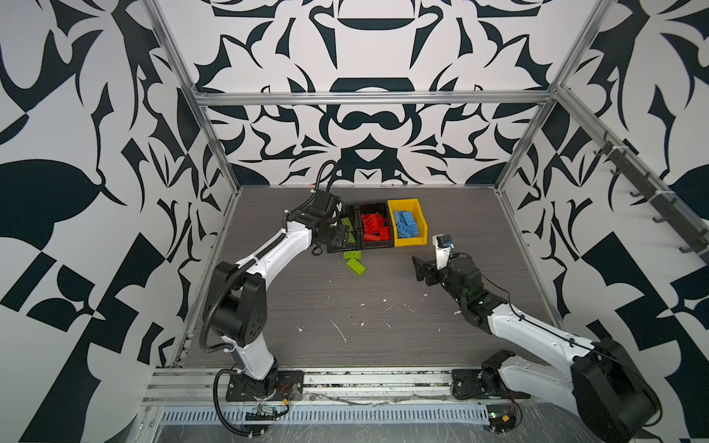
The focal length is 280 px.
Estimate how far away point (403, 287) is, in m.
0.947
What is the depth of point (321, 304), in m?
0.903
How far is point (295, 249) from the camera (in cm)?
59.3
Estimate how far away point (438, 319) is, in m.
0.871
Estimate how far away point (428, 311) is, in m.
0.899
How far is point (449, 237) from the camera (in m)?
0.746
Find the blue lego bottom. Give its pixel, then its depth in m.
(407, 226), 1.051 m
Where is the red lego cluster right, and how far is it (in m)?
(374, 229), 1.045 m
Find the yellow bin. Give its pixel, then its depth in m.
(412, 205), 1.107 m
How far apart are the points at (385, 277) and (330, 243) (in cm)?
26.5
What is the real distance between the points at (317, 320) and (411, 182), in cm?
73.5
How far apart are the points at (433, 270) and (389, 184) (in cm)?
60.6
